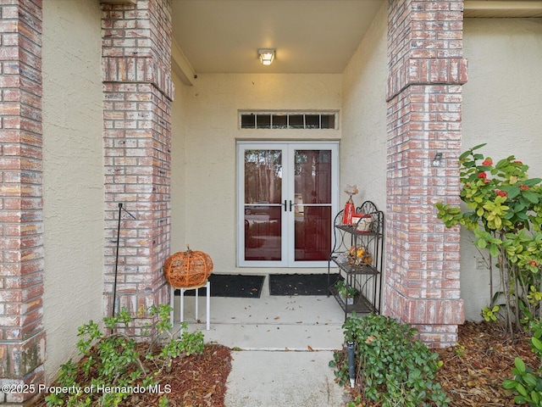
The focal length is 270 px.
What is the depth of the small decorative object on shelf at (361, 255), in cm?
277.7
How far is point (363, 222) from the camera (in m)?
2.674
